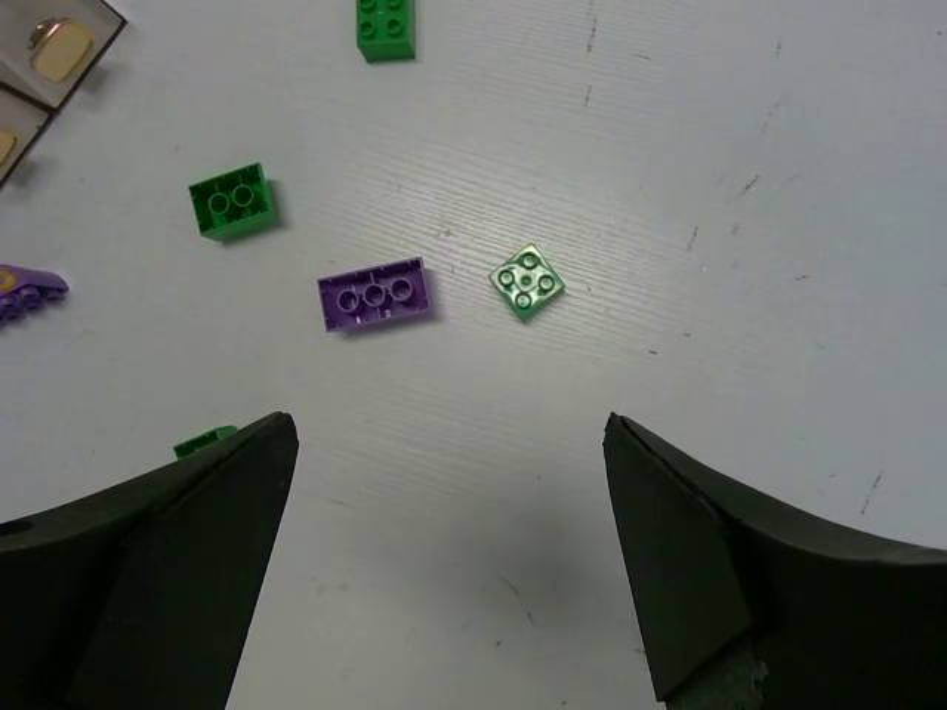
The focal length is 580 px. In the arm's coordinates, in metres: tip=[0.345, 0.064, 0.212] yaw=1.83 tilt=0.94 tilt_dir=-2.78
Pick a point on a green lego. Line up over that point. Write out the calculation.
Green lego: at (234, 207)
Where the gripper would land: (506, 407)
Error right in the image: about -0.166 m
Error up in the image: about 0.120 m
Image right, in the arm's axes = (cos(yaw), sin(yaw)) = (cos(1.83), sin(1.83)) = (-0.256, 0.967)
Image up, in the arm's axes = (-sin(yaw), cos(yaw)) = (-0.967, -0.256)
Move = error right * image right + error up * image up = -0.166 * (-0.256, 0.967) + 0.120 * (-0.967, -0.256) = (-0.074, -0.191) m
Target = tip + move = (0.345, 0.064) + (-0.074, -0.191) = (0.271, -0.127) m
Distance to move = sqrt((-0.074)^2 + (-0.191)^2) = 0.205 m
Already lined up (within 0.02 m)? 0.205 >= 0.02, so no
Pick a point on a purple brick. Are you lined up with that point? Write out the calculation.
Purple brick: at (379, 295)
Where the gripper would land: (506, 407)
Error right in the image: about -0.074 m
Error up in the image: about 0.065 m
Image right, in the arm's axes = (cos(yaw), sin(yaw)) = (cos(1.83), sin(1.83)) = (-0.256, 0.967)
Image up, in the arm's axes = (-sin(yaw), cos(yaw)) = (-0.967, -0.256)
Move = error right * image right + error up * image up = -0.074 * (-0.256, 0.967) + 0.065 * (-0.967, -0.256) = (-0.044, -0.088) m
Target = tip + move = (0.345, 0.064) + (-0.044, -0.088) = (0.301, -0.024) m
Distance to move = sqrt((-0.044)^2 + (-0.088)^2) = 0.098 m
Lined up (within 0.02 m)? 0.098 >= 0.02, so no
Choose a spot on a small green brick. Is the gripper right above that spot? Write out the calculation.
Small green brick: at (386, 30)
Where the gripper would land: (506, 407)
Error right in the image: about -0.069 m
Error up in the image: about 0.219 m
Image right, in the arm's axes = (cos(yaw), sin(yaw)) = (cos(1.83), sin(1.83)) = (-0.256, 0.967)
Image up, in the arm's axes = (-sin(yaw), cos(yaw)) = (-0.967, -0.256)
Move = error right * image right + error up * image up = -0.069 * (-0.256, 0.967) + 0.219 * (-0.967, -0.256) = (-0.194, -0.123) m
Target = tip + move = (0.345, 0.064) + (-0.194, -0.123) = (0.151, -0.059) m
Distance to move = sqrt((-0.194)^2 + (-0.123)^2) = 0.230 m
Lined up (within 0.02 m)? 0.230 >= 0.02, so no
